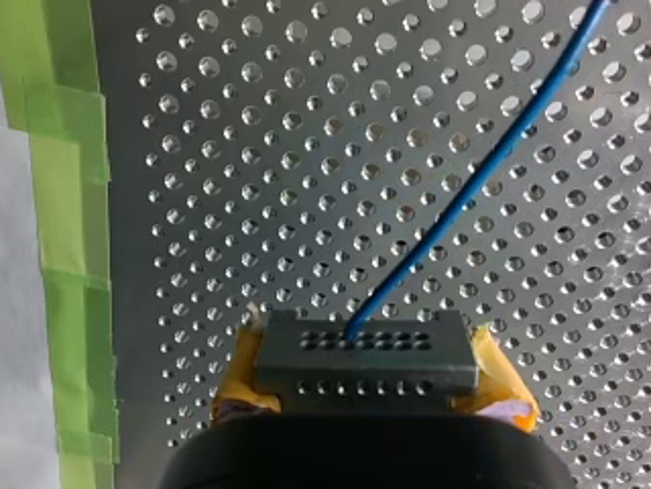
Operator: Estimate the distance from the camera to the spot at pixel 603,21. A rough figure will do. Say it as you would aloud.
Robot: twenty-six centimetres
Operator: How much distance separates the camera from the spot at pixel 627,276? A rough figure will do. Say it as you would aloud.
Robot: thirty-one centimetres
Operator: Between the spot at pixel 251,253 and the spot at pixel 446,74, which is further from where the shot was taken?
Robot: the spot at pixel 251,253
